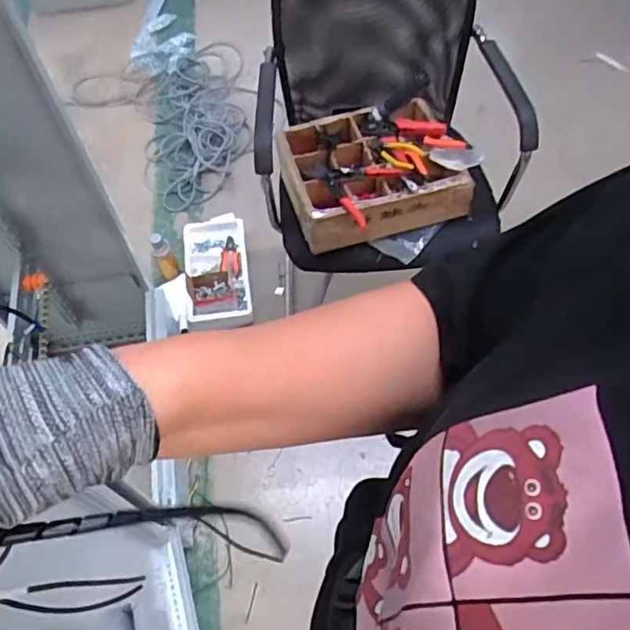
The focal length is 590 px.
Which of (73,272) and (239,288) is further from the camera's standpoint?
(239,288)

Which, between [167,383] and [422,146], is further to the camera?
[422,146]

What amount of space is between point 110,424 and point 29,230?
3.548 ft

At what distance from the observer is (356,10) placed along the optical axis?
1.154 metres

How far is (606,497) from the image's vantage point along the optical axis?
0.192 meters

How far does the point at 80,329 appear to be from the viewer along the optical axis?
1.501 metres

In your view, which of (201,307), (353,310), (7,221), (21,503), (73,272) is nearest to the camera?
(21,503)

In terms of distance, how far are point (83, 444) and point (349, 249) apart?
3.301 ft

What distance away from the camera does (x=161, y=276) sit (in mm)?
1615

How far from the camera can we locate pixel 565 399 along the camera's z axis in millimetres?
210

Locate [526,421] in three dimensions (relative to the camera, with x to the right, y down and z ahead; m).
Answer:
(0.077, 0.039, 0.216)

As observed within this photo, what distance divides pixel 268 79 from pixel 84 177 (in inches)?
15.49

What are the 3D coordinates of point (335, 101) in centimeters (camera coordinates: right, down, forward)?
(4.6, -48.8, 135.5)

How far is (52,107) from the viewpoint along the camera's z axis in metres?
0.940

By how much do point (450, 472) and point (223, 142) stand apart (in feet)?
5.640

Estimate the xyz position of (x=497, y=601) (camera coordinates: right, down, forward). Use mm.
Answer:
(63, 100, 205)

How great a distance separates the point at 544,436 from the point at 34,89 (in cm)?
94.5

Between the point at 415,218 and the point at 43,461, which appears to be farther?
the point at 415,218

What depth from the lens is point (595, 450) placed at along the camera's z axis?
0.198 metres

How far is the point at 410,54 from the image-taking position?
4.384 feet

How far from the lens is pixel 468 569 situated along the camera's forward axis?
215 millimetres

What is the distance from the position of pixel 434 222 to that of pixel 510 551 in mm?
1055

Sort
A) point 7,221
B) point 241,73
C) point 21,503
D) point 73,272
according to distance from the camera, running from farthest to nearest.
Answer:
point 241,73, point 73,272, point 7,221, point 21,503
